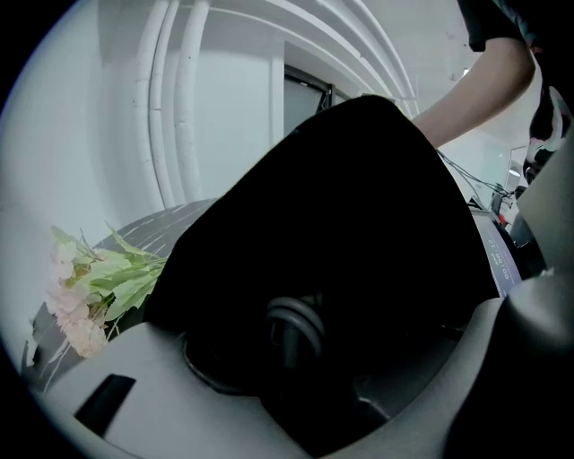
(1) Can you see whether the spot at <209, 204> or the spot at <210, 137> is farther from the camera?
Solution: The spot at <210, 137>
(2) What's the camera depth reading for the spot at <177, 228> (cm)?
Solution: Approx. 24.5 cm
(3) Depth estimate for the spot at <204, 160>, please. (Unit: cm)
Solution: Approx. 61.8 cm
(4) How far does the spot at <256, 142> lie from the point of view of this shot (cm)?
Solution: Approx. 78.6 cm
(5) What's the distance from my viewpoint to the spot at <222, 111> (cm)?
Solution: Approx. 56.8 cm
